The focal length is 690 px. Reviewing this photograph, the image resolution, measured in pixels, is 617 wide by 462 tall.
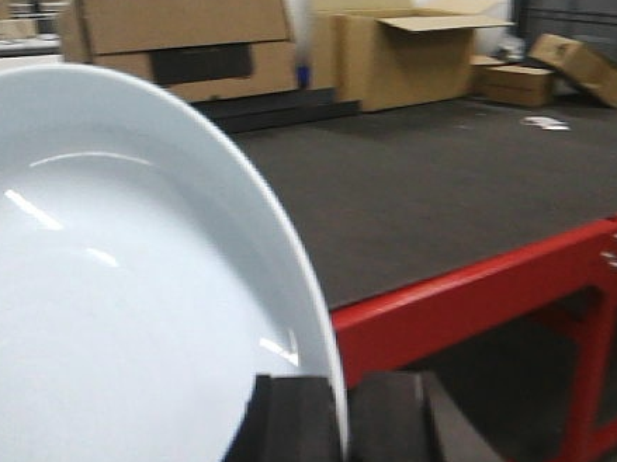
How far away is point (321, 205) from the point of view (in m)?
1.215

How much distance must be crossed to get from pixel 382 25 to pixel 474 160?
1.592ft

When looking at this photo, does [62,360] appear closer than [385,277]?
Yes

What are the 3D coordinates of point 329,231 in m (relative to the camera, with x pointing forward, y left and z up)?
(1.104, -0.035, 0.000)

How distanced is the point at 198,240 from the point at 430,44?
1.797 meters

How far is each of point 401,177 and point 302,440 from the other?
1.268 metres

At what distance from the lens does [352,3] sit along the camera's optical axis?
179.8 cm

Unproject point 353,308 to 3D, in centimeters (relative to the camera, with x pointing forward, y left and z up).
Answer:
(87.6, -5.8, -9.8)

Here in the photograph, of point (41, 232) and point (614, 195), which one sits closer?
point (41, 232)

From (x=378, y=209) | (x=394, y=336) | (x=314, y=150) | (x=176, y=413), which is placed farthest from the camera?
(x=314, y=150)

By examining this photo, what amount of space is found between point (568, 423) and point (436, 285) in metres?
0.577

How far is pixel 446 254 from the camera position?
100.5 centimetres

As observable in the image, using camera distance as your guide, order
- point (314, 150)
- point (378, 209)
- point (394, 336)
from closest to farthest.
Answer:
point (394, 336) → point (378, 209) → point (314, 150)

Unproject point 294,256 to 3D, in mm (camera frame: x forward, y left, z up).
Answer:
(149, 3, -5)

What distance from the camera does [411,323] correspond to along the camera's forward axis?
90.1 centimetres

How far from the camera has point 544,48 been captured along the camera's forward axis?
1882mm

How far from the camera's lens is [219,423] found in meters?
0.168

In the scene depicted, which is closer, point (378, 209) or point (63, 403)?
point (63, 403)

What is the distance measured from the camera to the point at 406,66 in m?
1.847

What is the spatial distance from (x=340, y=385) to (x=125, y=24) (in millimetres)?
1481

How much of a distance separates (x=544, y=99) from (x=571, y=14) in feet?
1.974

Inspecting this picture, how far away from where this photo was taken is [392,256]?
100.4cm

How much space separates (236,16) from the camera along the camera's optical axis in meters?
1.581
